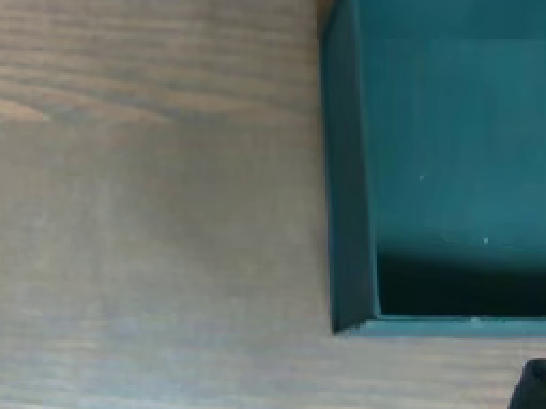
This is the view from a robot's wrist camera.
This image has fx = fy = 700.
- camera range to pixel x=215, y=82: 420 mm
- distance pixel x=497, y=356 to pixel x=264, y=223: 143 mm
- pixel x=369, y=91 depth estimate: 428 mm
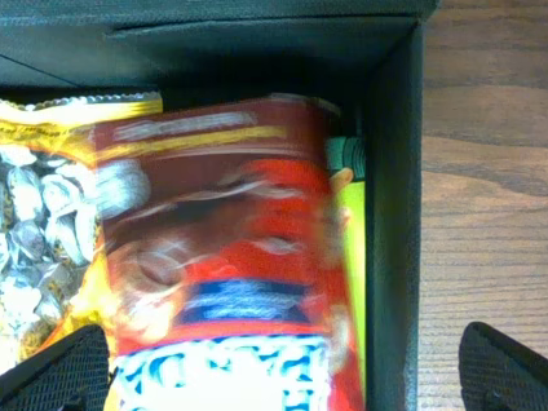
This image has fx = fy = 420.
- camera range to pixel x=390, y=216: 125 mm
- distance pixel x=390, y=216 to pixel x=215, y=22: 73 mm
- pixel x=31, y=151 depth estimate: 150 mm
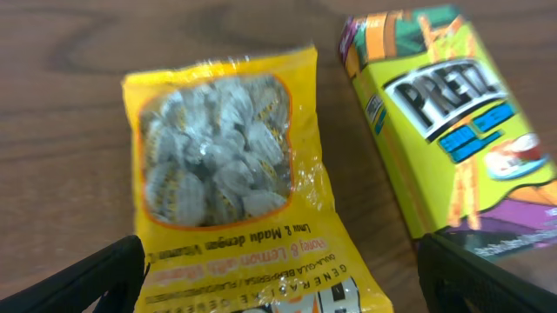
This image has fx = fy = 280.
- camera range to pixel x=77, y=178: 150 mm
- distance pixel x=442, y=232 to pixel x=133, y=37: 212 mm
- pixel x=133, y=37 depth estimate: 184 mm
